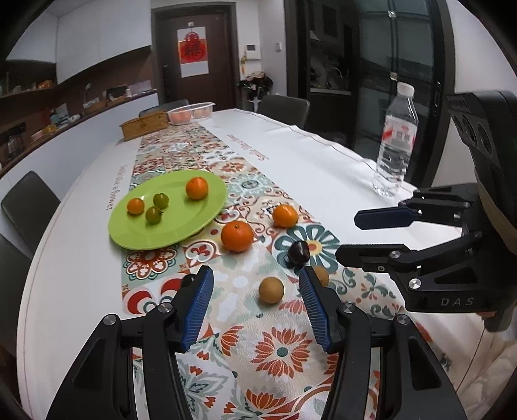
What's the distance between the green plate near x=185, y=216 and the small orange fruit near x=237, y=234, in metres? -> 0.114 metres
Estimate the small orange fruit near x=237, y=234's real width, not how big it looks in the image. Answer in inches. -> 1.6 inches
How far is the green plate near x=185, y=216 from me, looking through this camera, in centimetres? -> 30.0 centimetres
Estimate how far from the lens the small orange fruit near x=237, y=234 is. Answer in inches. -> 9.2 inches
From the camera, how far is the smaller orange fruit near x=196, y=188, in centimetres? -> 31.4 centimetres
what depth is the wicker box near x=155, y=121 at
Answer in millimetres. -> 835 millimetres
